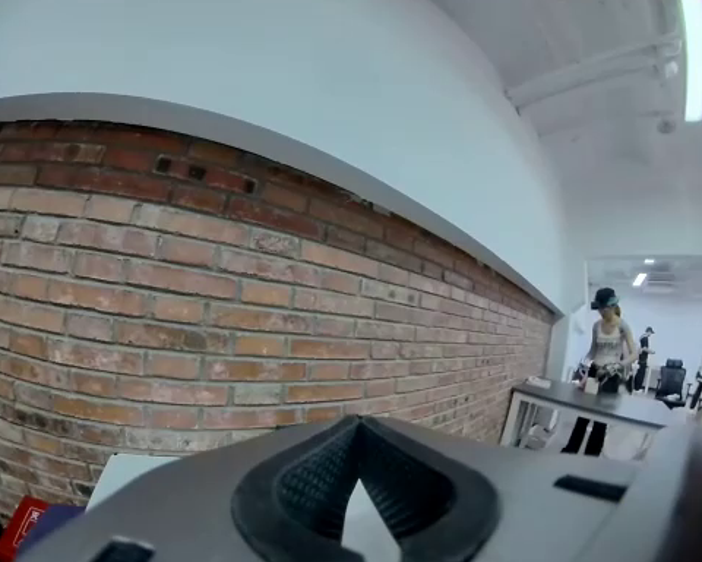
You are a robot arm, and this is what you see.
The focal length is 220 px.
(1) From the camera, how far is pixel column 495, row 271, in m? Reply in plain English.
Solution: Pixel column 495, row 271 has a depth from the camera of 1.085 meters.
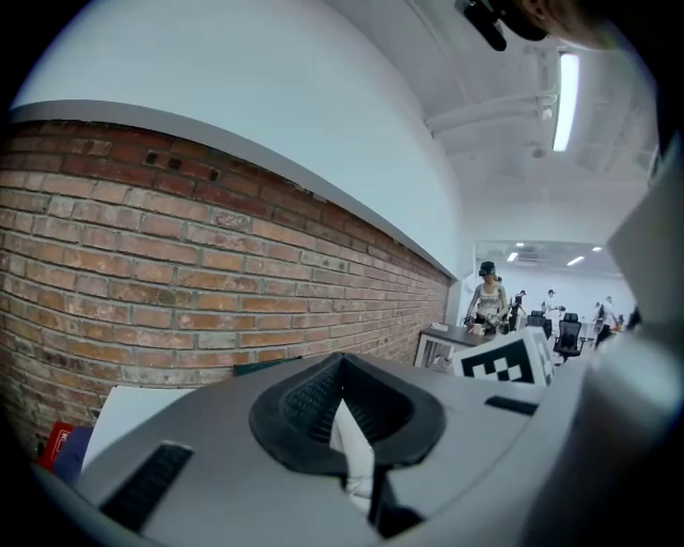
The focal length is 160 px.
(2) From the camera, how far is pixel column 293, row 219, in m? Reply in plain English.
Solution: Pixel column 293, row 219 has a depth from the camera of 0.538 meters.
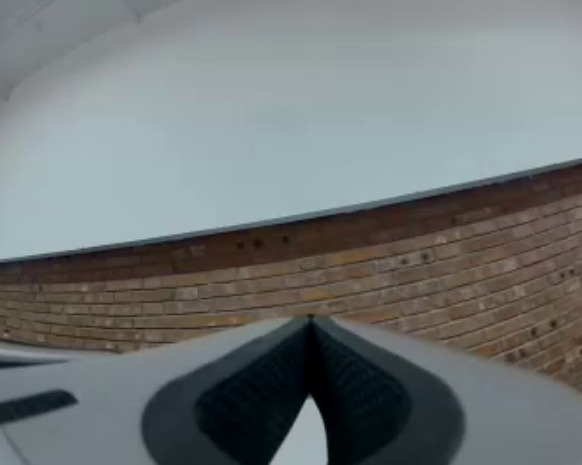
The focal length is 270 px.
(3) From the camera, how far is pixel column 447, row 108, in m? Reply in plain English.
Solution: Pixel column 447, row 108 has a depth from the camera of 0.942 meters.
